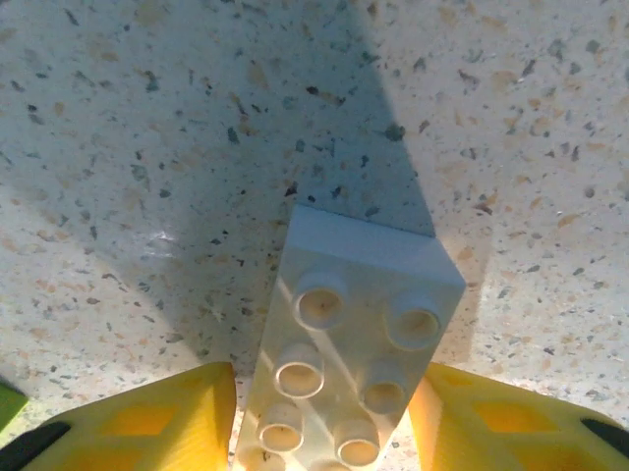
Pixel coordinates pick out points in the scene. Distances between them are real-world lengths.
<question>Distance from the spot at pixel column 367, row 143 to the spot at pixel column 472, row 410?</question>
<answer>5 cm.</answer>
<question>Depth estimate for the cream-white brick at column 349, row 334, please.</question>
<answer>7 cm.</answer>
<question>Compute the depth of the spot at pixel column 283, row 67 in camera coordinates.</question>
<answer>7 cm.</answer>
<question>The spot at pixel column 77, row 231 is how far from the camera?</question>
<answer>8 cm.</answer>
